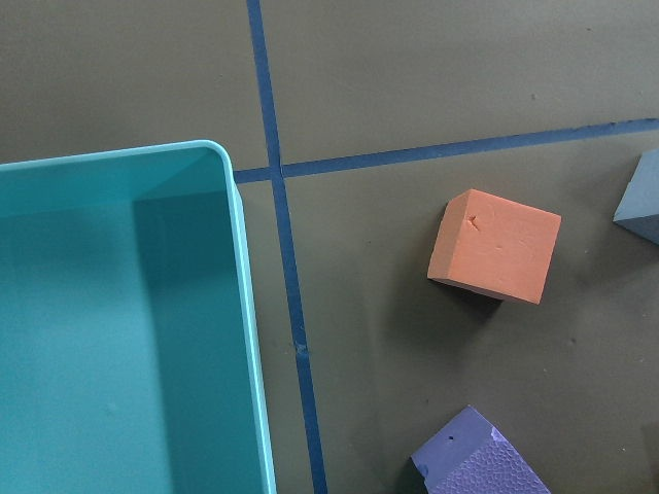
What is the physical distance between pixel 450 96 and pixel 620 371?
25.1 cm

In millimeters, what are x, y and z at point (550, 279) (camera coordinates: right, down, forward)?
(170, 23, 370)

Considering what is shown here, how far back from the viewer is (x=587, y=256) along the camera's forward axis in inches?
14.66

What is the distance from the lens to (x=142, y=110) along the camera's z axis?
1.186ft

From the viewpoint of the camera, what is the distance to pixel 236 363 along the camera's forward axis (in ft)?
1.170

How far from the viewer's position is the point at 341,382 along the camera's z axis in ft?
1.183

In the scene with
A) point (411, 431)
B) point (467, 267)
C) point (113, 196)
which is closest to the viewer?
point (467, 267)

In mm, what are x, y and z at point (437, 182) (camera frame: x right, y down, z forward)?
(82, -52, 369)

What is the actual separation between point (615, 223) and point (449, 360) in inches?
6.66

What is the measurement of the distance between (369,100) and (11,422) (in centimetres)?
35.7

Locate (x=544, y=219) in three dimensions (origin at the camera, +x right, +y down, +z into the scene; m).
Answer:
(0.139, -0.020, 0.311)

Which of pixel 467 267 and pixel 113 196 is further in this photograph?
pixel 113 196

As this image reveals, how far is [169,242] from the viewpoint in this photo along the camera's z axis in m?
0.358

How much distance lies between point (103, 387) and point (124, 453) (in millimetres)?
51

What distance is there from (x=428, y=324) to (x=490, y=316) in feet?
0.158

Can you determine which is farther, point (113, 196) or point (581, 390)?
point (581, 390)

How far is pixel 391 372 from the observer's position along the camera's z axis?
14.28 inches

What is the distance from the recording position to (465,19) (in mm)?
375

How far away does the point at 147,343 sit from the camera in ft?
1.162

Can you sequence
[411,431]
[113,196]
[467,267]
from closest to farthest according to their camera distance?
[467,267], [113,196], [411,431]

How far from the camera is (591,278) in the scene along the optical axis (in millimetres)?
372

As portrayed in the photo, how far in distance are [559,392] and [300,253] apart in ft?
0.741

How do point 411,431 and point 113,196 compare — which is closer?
point 113,196
